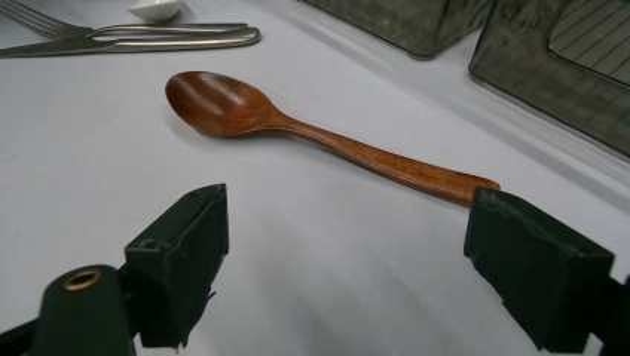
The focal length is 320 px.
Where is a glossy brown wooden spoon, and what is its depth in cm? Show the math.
Position in the image: (217, 103)
Edges: (166, 90), (498, 185)
Span in pixels = √((498 − 166)² + (185 − 90)²) = 345 px
Real span ≈ 17.7 cm
Depth = focal length × real span ÷ span in pixels = 320 × 17.7 ÷ 345 = 16.4 cm
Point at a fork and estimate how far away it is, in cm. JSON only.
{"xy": [54, 28], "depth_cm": 26.2}
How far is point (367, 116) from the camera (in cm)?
18.6
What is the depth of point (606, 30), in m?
0.215
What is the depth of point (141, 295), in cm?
6.2
